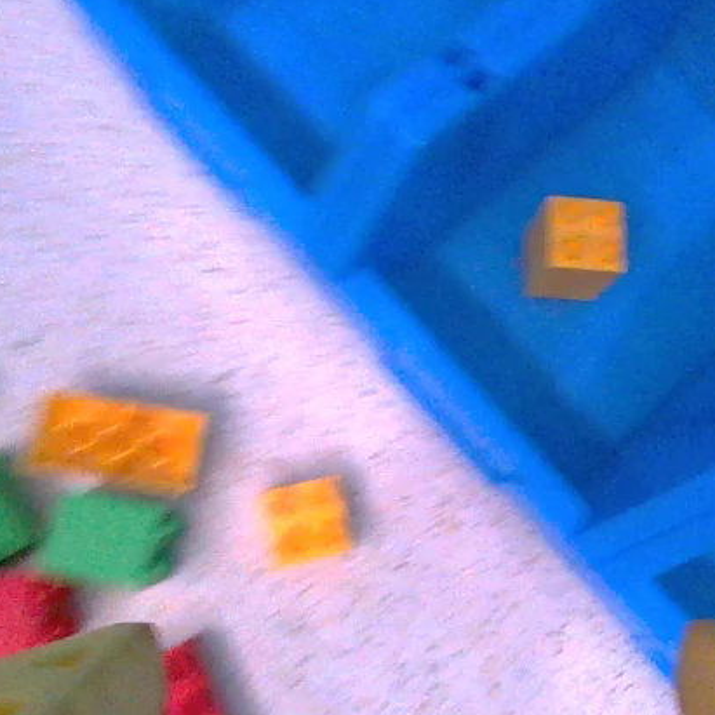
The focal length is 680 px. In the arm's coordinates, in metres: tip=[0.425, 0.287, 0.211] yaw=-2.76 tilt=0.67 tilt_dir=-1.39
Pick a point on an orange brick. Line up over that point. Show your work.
Orange brick: at (576, 244)
Where the gripper would land: (348, 576)
Gap right in the image ≈ 0.092 m
Gap up in the image ≈ 0.135 m
Image right, in the arm's axes = (cos(yaw), sin(yaw)) = (cos(-2.76), sin(-2.76)) = (-0.928, -0.372)
Image up, in the arm's axes = (-sin(yaw), cos(yaw)) = (0.372, -0.928)
Move = gap right * image right + gap up * image up = 0.092 * (-0.928, -0.372) + 0.135 * (0.372, -0.928) = (-0.035, -0.160) m
Target = tip + move = (0.425, 0.287) + (-0.035, -0.160) = (0.390, 0.127) m
Distance to move = sqrt((-0.035)^2 + (-0.160)^2) = 0.164 m
Lined up before the move (within 0.02 m)? 0.164 >= 0.02, so no
